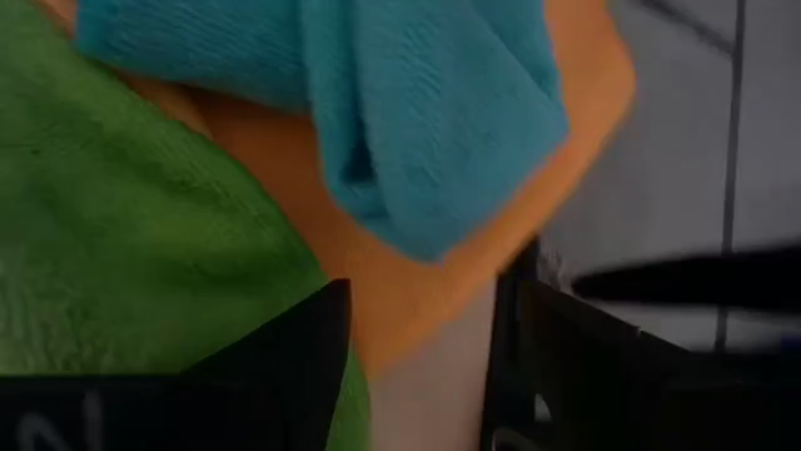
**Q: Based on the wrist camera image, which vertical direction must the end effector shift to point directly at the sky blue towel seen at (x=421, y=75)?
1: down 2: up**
2: up

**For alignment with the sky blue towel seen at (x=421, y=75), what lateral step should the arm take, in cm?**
0.6 centimetres to the left

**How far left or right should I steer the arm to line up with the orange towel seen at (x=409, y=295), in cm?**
0.8 centimetres to the left

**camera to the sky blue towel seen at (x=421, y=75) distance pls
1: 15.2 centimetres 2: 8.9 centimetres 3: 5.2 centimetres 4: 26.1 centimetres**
2: 8.9 centimetres

